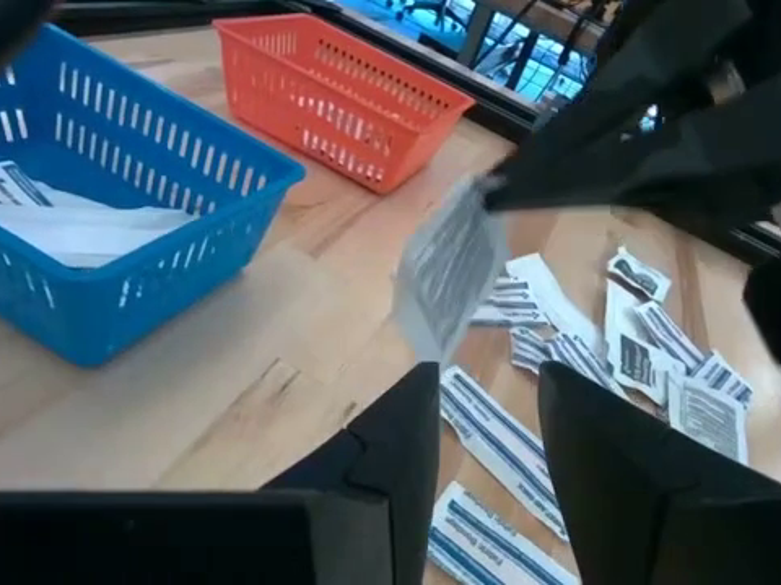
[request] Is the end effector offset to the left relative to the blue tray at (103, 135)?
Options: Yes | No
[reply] No
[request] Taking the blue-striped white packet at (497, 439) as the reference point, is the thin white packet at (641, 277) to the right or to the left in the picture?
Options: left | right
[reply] right
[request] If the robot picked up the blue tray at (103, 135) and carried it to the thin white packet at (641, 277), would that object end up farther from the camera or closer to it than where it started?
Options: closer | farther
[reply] farther
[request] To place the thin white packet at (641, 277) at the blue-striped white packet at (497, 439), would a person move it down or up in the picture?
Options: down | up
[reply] down
